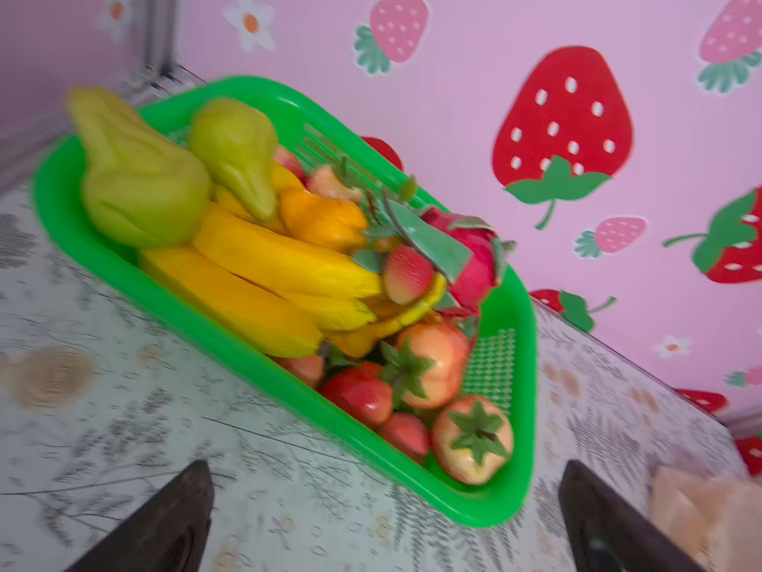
* **the green basket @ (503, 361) lateral side vs the fingertips:** right
* **remaining fingertip advance to the green basket:** 0.22 meters
